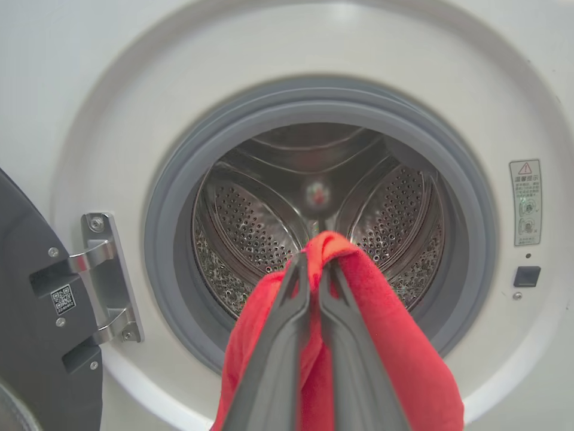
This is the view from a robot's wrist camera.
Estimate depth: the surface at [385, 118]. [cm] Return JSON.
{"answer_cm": 21.9}

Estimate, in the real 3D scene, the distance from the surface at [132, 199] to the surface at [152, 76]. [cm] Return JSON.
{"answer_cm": 10.0}

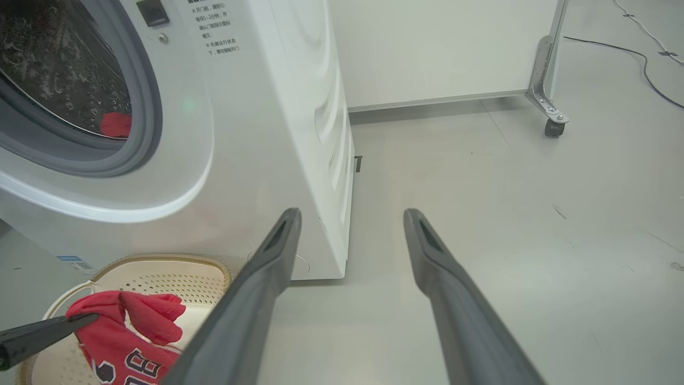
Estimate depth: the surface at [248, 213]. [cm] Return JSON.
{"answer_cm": 37.6}

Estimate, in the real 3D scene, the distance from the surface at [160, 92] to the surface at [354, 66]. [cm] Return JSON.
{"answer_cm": 64.2}

